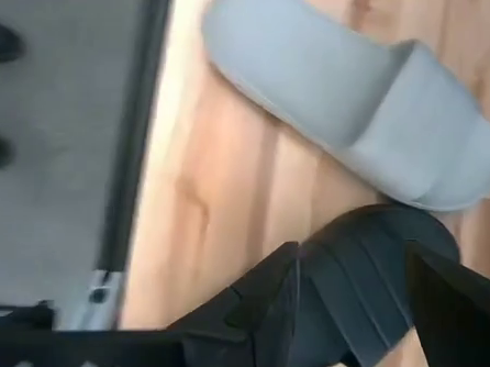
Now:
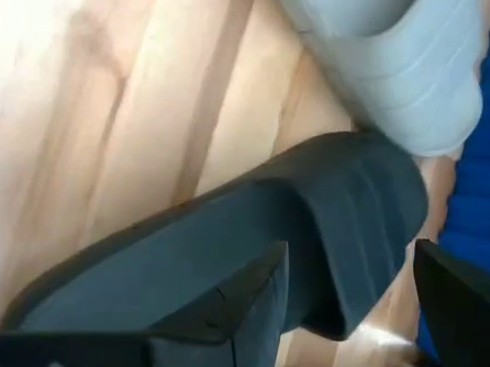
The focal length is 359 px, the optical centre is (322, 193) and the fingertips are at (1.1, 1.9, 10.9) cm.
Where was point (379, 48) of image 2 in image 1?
[358, 153]
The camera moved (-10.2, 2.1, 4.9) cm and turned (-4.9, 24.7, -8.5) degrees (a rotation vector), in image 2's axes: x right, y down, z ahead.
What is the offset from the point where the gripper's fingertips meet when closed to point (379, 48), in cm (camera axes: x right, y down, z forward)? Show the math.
In image 1: (358, 153)
Lens distortion: small
With the camera's turn undone = (358, 153) rotated by (4.9, -24.7, 8.5) degrees = (207, 112)
Disparity in x = 207 - 379 = -172 px
Pixels from centre = 207 - 322 = -115 px
Depth = (focal length * move right - pixels from centre * move ahead) / disparity = (359 * (-10.2) - (-115) * 4.9) / (-172) = (-3661.8 - (-563.5)) / (-172) = -3098.3 / (-172) = 18.0 cm
Right of the camera = (x - centre x) * depth / focal length = (379 - 322) * 18.0 / 359 = 2.9 cm
Down from the camera = (y - centre y) * depth / focal length = (48 - 193) * 18.0 / 359 = -7.3 cm
Offset = (right, down, depth) - fingertips = (2.9, -7.3, 18.0) - (1.1, 1.9, 10.9) = (1.8, -9.2, 7.1) cm
Between the fingers? no
